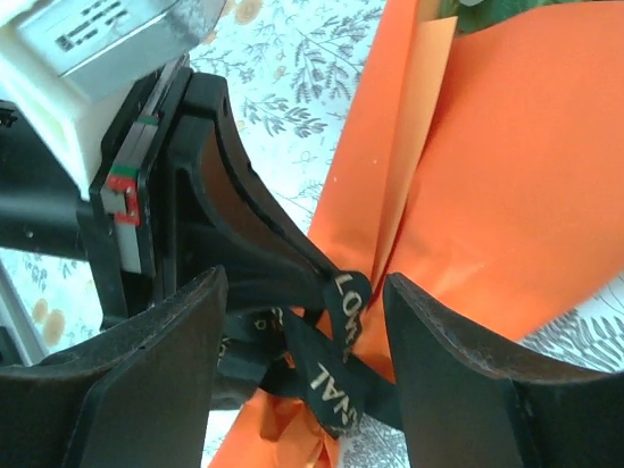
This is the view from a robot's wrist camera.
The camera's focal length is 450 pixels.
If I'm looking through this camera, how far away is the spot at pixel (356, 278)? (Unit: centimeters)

21.0 cm.

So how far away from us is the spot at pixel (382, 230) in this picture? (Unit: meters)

0.268 m.

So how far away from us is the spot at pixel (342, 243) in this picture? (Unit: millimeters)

277 mm.

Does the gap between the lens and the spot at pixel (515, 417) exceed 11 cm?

No.

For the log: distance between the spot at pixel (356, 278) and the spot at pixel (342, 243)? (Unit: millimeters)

69 mm.

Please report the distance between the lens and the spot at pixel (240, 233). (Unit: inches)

6.5 in.

